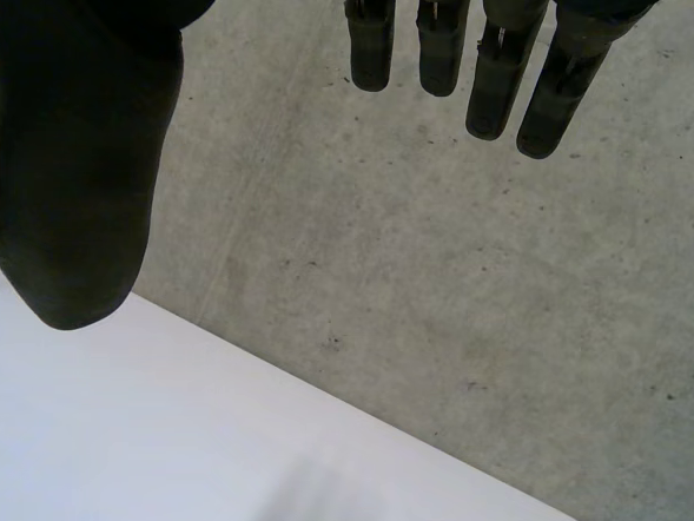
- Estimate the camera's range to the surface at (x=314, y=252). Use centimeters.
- 67.7 centimeters
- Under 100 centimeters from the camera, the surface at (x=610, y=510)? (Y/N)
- Y
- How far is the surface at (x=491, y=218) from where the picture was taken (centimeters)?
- 62.3 centimeters
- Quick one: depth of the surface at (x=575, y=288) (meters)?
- 0.611 meters
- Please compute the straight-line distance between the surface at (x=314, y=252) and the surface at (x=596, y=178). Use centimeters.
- 39.2 centimeters
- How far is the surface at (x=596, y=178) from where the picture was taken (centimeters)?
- 59.3 centimeters
